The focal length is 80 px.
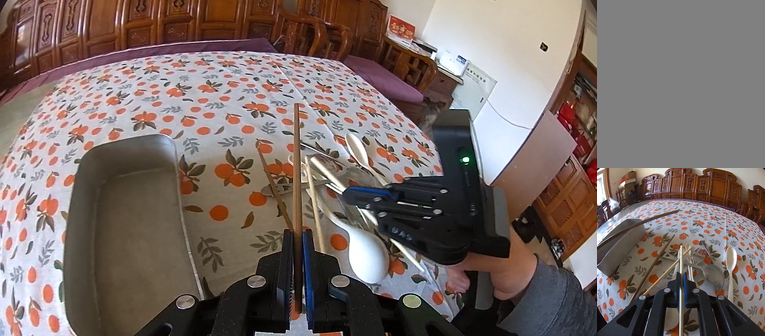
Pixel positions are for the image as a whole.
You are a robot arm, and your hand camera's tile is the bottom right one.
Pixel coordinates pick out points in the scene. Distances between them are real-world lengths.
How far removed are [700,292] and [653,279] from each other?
11.0 cm

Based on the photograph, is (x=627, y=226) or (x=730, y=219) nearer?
(x=627, y=226)

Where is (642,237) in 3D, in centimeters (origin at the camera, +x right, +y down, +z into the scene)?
(-13.0, -5.1, 24.9)

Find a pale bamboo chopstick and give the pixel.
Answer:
(681, 260)

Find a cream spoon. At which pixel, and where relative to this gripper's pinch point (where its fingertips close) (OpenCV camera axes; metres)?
(731, 260), offset (0.120, -0.021, 0.037)

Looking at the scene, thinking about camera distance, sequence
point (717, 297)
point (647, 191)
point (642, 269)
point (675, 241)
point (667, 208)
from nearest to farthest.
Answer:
point (717, 297) < point (642, 269) < point (675, 241) < point (667, 208) < point (647, 191)

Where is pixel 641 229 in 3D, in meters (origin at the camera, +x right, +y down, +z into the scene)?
(-0.127, -0.074, 0.228)

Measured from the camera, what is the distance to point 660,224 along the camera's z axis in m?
0.300

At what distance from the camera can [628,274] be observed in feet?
0.517

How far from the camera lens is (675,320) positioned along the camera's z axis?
0.097m

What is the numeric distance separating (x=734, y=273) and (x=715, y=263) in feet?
0.177

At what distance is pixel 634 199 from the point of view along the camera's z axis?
53.17 inches

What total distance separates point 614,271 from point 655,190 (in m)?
1.743

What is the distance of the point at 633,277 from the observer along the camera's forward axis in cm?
15.3

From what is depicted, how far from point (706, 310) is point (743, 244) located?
0.272 m

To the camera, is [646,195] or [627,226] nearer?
[627,226]

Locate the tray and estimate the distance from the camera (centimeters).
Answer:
(621,247), 17.1 centimeters

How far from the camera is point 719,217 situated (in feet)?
1.132

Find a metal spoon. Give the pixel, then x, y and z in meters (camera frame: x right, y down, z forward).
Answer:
(713, 272), at (0.064, 0.040, 0.145)

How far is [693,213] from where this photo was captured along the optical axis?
37.2 cm

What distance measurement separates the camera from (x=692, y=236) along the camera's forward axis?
0.786ft
